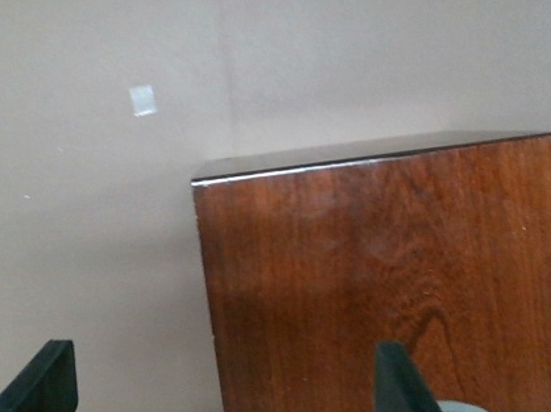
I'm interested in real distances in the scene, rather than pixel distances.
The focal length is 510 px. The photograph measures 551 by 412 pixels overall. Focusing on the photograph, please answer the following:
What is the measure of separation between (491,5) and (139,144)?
0.405 meters

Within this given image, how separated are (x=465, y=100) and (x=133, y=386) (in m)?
0.489

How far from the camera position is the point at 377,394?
0.155 metres

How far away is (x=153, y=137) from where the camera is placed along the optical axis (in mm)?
542

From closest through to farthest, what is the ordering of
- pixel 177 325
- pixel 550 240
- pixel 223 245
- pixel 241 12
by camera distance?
pixel 223 245 < pixel 550 240 < pixel 241 12 < pixel 177 325

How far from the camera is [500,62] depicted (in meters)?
0.565

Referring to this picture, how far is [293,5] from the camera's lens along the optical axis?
53.6cm

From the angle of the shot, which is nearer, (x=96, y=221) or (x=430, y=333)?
(x=430, y=333)

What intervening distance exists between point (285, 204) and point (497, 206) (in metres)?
0.149

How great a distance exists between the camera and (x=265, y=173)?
35.0cm

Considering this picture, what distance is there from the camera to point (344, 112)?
55.8 centimetres

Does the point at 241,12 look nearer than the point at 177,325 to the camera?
Yes

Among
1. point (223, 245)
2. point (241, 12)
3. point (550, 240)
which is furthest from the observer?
point (241, 12)

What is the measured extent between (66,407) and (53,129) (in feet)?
1.471

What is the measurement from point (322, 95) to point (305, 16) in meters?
0.085

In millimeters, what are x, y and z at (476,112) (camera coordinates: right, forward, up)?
(217, 570, 102)

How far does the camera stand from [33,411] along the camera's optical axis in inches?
4.85

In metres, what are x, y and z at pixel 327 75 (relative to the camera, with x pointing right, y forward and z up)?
(0.055, 0.550, 0.140)

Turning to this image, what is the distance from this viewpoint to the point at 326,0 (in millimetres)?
539

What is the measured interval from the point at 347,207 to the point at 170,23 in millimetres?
304

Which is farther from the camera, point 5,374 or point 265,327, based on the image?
point 5,374

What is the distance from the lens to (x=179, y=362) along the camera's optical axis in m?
0.580

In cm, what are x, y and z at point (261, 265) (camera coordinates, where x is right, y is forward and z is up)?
(-1.0, 35.8, -4.1)
